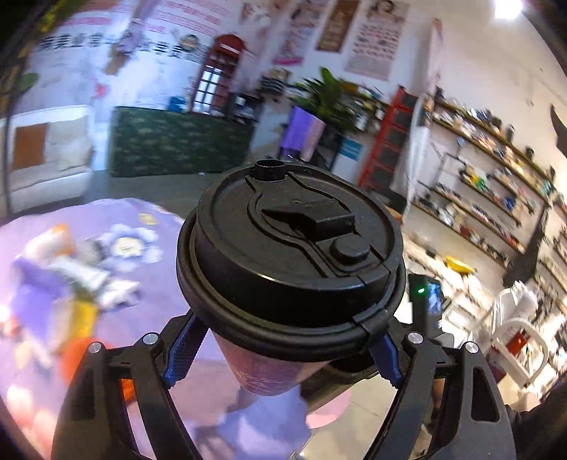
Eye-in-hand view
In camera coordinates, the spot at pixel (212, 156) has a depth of 2.5m.
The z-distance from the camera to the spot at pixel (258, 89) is 2.6m.
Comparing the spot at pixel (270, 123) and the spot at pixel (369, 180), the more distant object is the spot at pixel (270, 123).
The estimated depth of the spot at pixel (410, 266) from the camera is 1.8m.
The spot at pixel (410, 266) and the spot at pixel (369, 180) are 0.9m apart.
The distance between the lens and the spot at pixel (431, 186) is 1.8m.
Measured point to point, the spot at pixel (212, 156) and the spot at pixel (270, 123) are 0.9m apart.
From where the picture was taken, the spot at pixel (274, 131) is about 2.7m away.
